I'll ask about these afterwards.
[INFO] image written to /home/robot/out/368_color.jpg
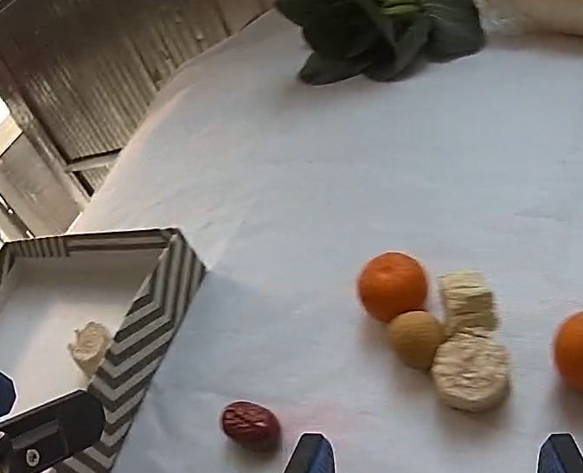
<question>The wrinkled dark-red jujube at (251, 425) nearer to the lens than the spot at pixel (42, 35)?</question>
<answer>yep</answer>
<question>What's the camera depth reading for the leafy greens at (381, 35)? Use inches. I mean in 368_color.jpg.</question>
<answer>16.4in, roughly.</answer>
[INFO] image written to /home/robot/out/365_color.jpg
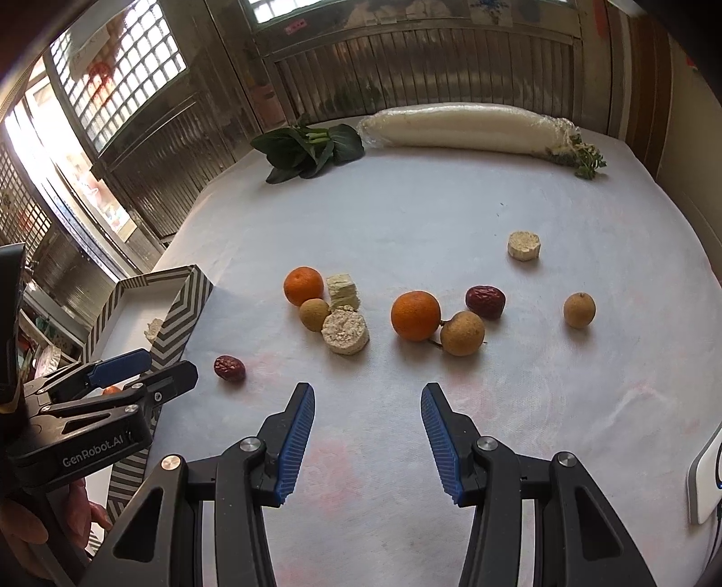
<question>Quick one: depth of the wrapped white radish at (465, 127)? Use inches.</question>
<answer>11.0in from the camera.</answer>
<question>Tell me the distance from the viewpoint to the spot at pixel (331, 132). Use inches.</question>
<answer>Depth: 14.1in.</answer>
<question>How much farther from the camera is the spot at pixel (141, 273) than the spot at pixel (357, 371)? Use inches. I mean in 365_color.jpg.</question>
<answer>Just about 53.1in.</answer>
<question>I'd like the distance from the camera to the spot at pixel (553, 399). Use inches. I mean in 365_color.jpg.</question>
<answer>Approximately 5.4in.</answer>
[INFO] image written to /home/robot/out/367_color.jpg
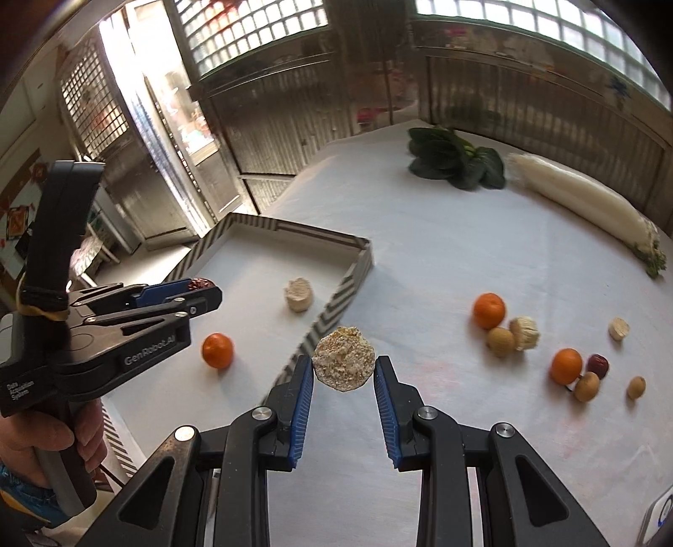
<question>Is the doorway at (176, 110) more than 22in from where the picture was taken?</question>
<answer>yep</answer>
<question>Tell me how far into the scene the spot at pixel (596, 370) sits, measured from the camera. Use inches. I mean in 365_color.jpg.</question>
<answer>5.4in.</answer>
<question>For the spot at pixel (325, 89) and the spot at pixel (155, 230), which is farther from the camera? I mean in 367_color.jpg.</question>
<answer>The spot at pixel (155, 230) is further.</answer>
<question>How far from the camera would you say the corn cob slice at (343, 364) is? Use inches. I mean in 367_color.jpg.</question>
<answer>Somewhere near 4.5in.</answer>
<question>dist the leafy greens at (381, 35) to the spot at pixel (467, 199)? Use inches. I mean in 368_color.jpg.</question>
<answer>That's roughly 8.1in.</answer>
